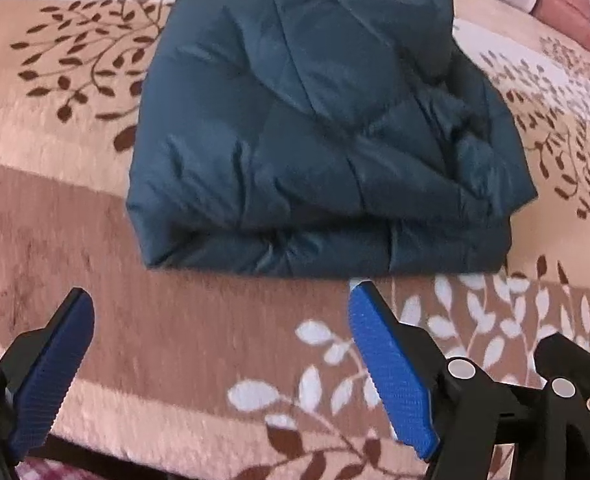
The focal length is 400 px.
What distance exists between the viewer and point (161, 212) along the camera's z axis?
203 mm

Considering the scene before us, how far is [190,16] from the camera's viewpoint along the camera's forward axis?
0.777ft

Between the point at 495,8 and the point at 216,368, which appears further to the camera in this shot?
the point at 495,8

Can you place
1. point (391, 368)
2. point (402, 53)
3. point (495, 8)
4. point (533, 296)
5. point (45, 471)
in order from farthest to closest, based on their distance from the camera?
1. point (495, 8)
2. point (533, 296)
3. point (402, 53)
4. point (45, 471)
5. point (391, 368)

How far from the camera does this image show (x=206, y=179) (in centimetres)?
19.8

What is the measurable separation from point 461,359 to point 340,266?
16.2 centimetres

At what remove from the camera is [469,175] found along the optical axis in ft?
0.738

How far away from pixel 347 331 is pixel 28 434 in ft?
0.713

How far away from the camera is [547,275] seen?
32.2 cm

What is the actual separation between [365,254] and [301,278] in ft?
0.161

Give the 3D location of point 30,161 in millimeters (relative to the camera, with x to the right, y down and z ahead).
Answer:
(-209, -59, 259)

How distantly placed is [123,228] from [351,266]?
0.510 feet

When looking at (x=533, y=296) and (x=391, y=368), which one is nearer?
(x=391, y=368)

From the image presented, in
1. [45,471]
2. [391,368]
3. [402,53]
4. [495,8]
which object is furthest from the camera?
[495,8]

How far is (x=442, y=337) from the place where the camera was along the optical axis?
27.0 centimetres

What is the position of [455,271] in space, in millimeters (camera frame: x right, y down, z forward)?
(118, 25, 272)

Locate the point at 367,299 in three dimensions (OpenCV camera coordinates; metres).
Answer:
(0.021, 0.017, 0.111)

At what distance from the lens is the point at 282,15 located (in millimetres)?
229

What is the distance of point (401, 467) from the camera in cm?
22.1

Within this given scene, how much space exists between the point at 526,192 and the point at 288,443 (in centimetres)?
20.8

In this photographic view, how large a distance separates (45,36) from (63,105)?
15.7 cm

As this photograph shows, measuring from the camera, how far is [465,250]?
26.2 cm

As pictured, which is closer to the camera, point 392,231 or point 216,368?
point 216,368
